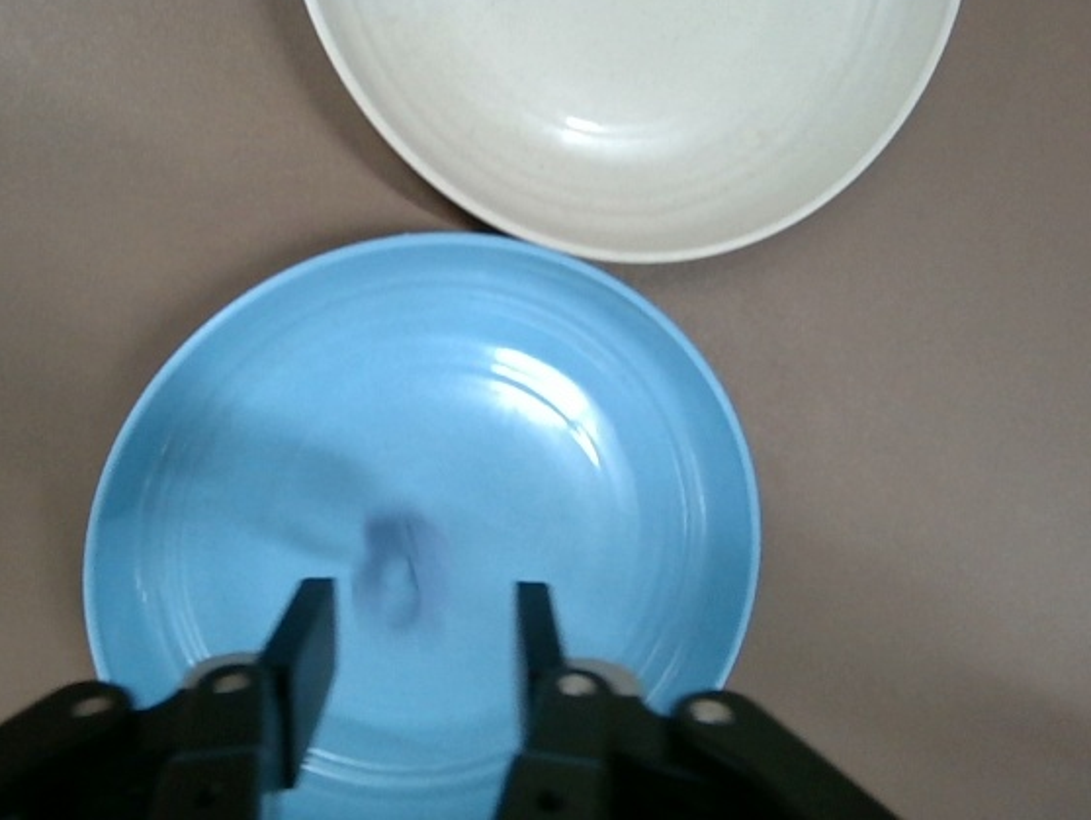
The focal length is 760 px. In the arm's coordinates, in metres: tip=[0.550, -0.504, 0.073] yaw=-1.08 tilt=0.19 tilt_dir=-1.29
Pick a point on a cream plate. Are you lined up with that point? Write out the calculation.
Cream plate: pixel (642, 71)
Going straight down, the gripper lands at: (396, 540)
Gap right in the image ≈ 0.078 m
Gap up in the image ≈ 0.137 m
Image right, in the arm's axes = (cos(yaw), sin(yaw)) = (cos(-1.08), sin(-1.08)) = (0.471, -0.882)
Image up, in the arm's axes = (-sin(yaw), cos(yaw)) = (0.882, 0.471)
Move = gap right · image right + gap up · image up = 0.078 · (0.471, -0.882) + 0.137 · (0.882, 0.471) = (0.158, -0.004) m
New position = tip + move = (0.550, -0.504) + (0.158, -0.004) = (0.708, -0.508) m
Length of the move = √(0.158² + (-0.004)²) = 0.158 m
Lined up (within 0.02 m)? 0.158 ≥ 0.02, so no
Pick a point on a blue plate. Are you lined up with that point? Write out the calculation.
Blue plate: pixel (433, 419)
Going straight down, the gripper lands at: (396, 540)
Gap right in the image ≈ 0.012 m
Gap up in the image ≈ 0.035 m
Image right, in the arm's axes = (cos(yaw), sin(yaw)) = (cos(-1.08), sin(-1.08)) = (0.471, -0.882)
Image up, in the arm's axes = (-sin(yaw), cos(yaw)) = (0.882, 0.471)
Move = gap right · image right + gap up · image up = 0.012 · (0.471, -0.882) + 0.035 · (0.882, 0.471) = (0.037, 0.006) m
New position = tip + move = (0.550, -0.504) + (0.037, 0.006) = (0.587, -0.498) m
Length of the move = √(0.037² + 0.006²) = 0.037 m
Lined up (within 0.02 m)? 0.037 ≥ 0.02, so no
